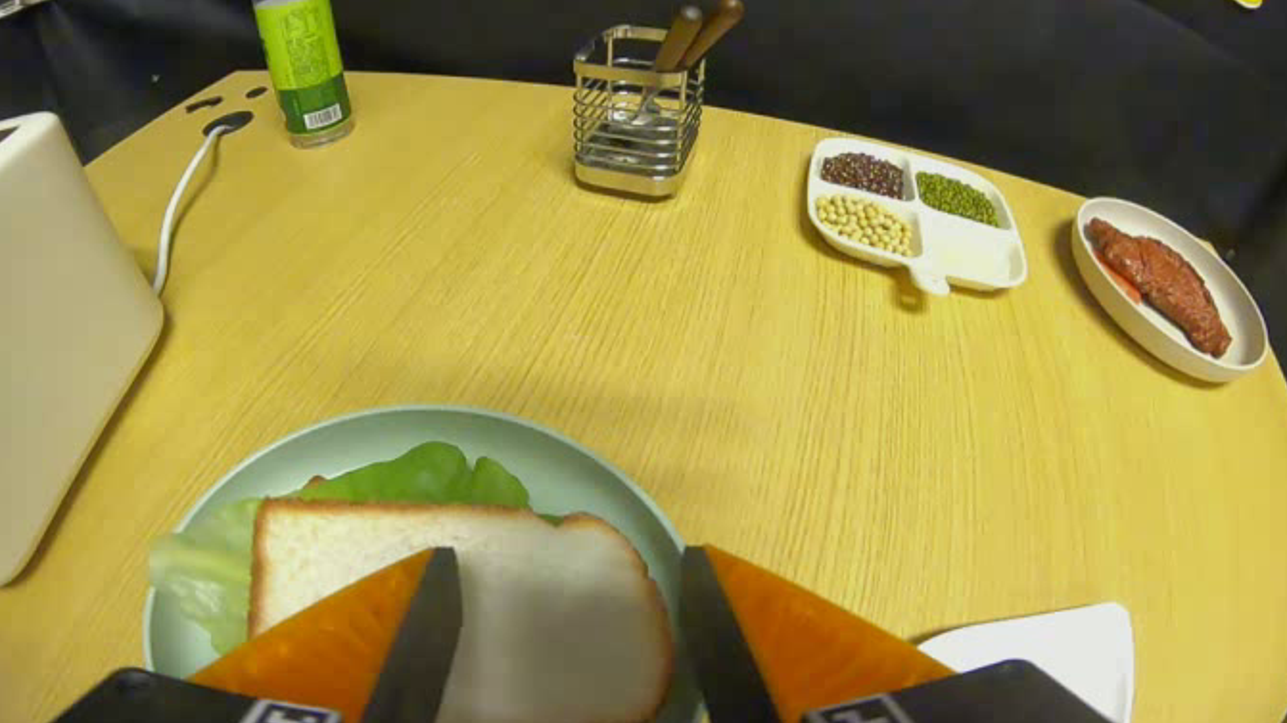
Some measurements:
Operator: Give me the range from the camera to the green-labelled bottle.
Options: 15.5 inches | 28.3 inches
Robot: 15.5 inches
Operator: So how far is the green-labelled bottle at 296,8 from the metal utensil holder at 628,148?
Options: 8.0 inches | 11.4 inches
Robot: 11.4 inches
Operator: How wide is the metal utensil holder, so I know how far to open the claw?
Options: 2.1 inches | 3.4 inches
Robot: 3.4 inches
Operator: How far into the scene is the metal utensil holder, counting from the camera?
Options: 16.2 inches | 77.6 inches | 170.0 inches | 35.4 inches
Robot: 16.2 inches
